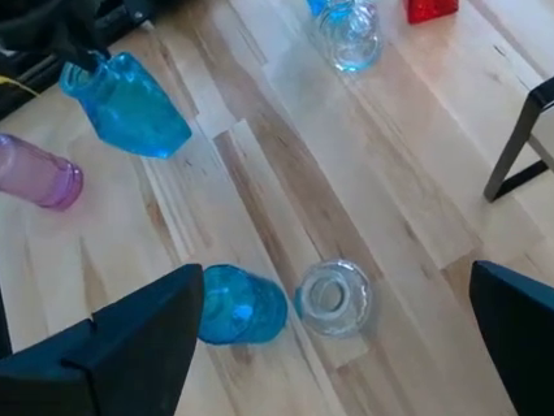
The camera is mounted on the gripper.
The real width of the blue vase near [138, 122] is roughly seven centimetres.
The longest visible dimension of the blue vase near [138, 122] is eleven centimetres.
